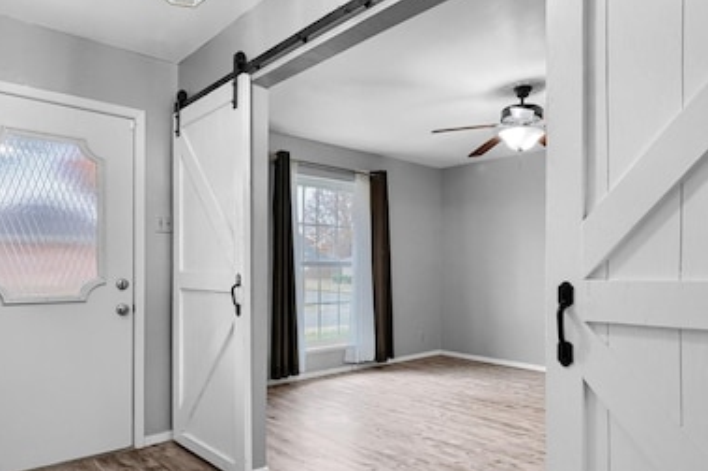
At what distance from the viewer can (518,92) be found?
12.7ft

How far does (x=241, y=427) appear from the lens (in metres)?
2.67

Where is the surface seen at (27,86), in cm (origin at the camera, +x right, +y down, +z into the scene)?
(-180, -81, 301)

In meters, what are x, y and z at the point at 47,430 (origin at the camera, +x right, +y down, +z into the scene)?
(-1.72, 1.11, 2.92)

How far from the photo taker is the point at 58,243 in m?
3.01

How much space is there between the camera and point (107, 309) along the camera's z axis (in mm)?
3162

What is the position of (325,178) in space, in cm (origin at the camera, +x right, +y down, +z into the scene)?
(-29, -61, 569)

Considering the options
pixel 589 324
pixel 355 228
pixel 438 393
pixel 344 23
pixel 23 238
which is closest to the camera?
pixel 589 324

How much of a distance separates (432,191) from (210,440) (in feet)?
15.1

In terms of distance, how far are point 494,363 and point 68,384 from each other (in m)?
4.52

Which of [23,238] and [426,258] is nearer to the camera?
[23,238]

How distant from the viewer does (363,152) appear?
6017mm

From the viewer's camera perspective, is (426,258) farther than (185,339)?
Yes

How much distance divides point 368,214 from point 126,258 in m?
3.15

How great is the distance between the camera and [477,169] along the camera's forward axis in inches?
253

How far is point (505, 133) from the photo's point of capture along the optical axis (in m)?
3.82

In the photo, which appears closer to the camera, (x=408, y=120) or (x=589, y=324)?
(x=589, y=324)

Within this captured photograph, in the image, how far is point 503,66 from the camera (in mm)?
3503

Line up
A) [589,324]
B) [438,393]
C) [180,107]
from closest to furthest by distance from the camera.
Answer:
[589,324], [180,107], [438,393]

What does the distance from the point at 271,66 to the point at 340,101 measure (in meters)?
1.67

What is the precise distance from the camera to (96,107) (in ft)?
10.5

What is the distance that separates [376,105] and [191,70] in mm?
1556

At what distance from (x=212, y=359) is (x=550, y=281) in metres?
2.21
